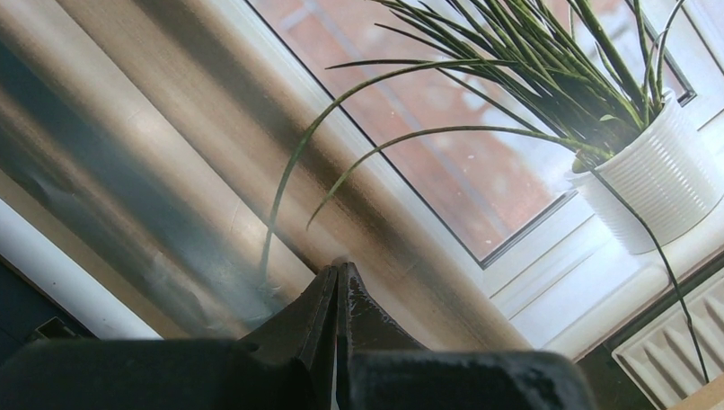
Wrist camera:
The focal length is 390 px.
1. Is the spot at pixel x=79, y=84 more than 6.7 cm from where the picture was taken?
yes
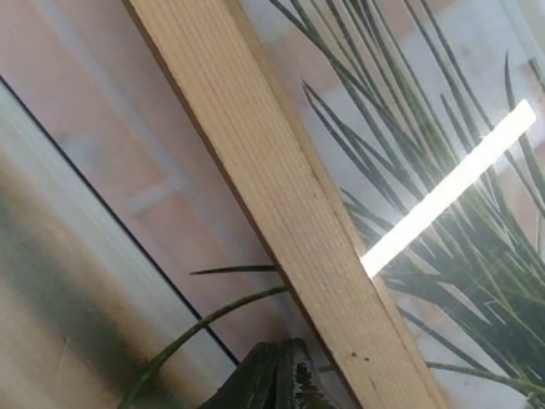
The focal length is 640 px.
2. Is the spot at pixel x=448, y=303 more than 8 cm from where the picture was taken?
yes
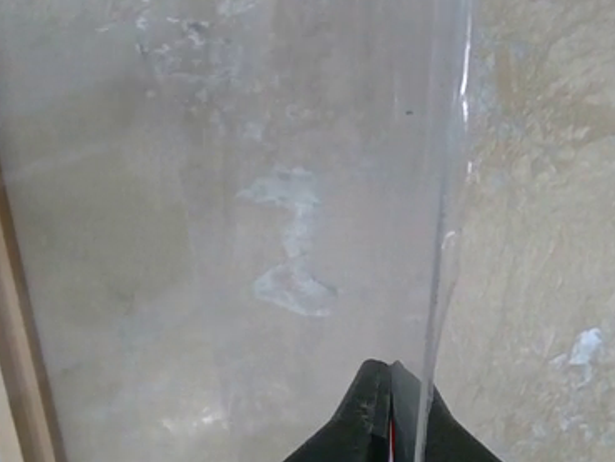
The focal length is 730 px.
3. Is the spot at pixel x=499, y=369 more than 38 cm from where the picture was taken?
no
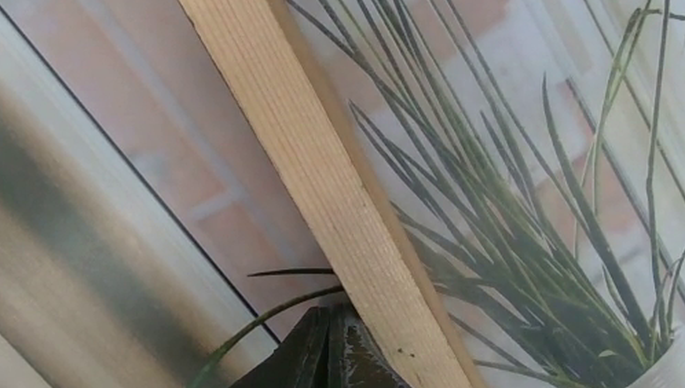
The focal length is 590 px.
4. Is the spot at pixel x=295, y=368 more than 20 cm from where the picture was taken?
no
